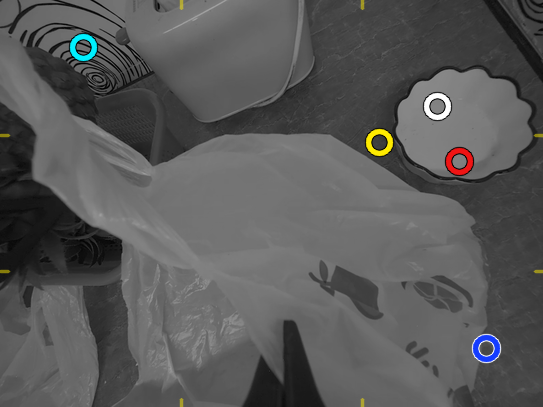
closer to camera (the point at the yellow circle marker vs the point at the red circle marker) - The point at the red circle marker.
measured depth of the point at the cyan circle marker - 48.6 centimetres.
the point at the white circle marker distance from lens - 29.3 centimetres.
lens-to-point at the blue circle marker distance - 23.2 centimetres.
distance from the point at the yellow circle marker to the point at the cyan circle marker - 60.5 centimetres.
